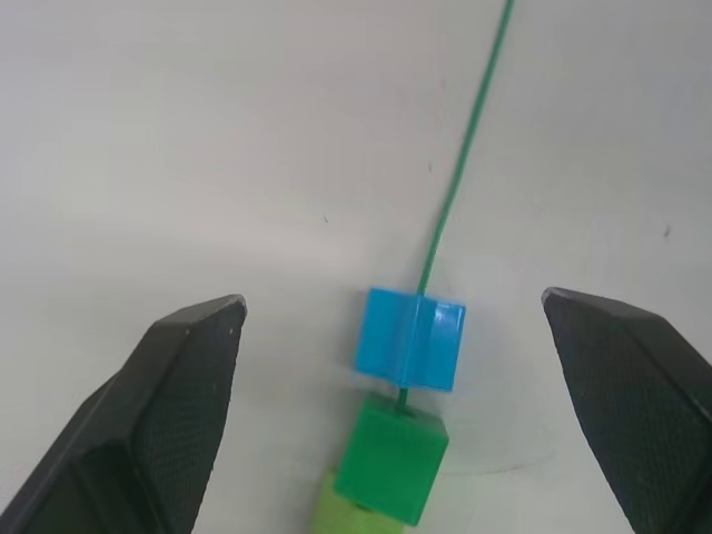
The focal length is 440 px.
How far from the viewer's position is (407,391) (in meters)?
0.157

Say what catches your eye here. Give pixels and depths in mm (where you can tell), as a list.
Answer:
- lace [458,167]
- dark green block [389,462]: 132 mm
- light green block [344,514]: 140 mm
- blue block [408,339]: 135 mm

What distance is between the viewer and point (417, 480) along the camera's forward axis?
0.129 m

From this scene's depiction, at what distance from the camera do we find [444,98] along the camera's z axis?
17.3 centimetres

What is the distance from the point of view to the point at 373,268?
0.170 m

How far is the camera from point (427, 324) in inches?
5.34

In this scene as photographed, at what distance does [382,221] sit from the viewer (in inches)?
6.77

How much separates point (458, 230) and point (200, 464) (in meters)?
0.121

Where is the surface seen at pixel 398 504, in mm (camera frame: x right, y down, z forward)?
(13, 71, 129)

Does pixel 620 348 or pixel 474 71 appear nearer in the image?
pixel 620 348

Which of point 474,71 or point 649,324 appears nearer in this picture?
point 649,324

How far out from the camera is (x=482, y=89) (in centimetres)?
16.9

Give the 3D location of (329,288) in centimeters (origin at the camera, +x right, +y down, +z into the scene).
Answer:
(-1.0, 0.9, 17.1)

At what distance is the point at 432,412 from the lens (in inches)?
6.16

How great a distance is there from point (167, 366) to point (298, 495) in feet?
0.384

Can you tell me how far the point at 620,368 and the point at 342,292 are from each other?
0.109 metres

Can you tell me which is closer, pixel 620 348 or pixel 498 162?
pixel 620 348

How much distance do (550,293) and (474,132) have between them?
8.8 cm
